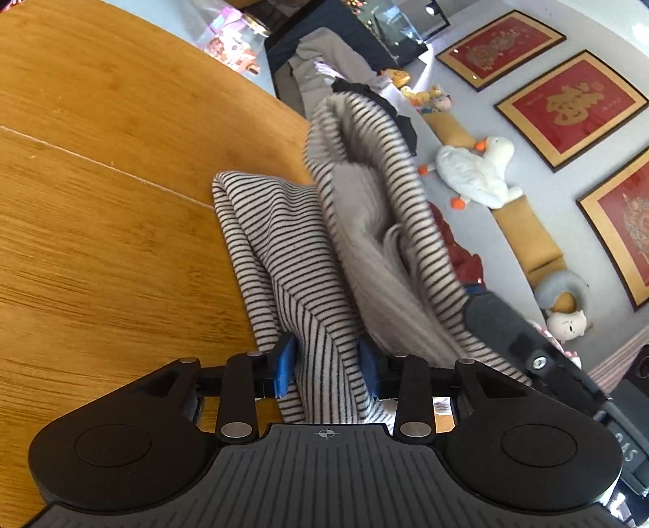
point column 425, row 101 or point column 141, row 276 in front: Point column 141, row 276
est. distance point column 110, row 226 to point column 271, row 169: 172mm
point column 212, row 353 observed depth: 133mm
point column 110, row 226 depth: 118mm
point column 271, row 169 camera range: 266mm
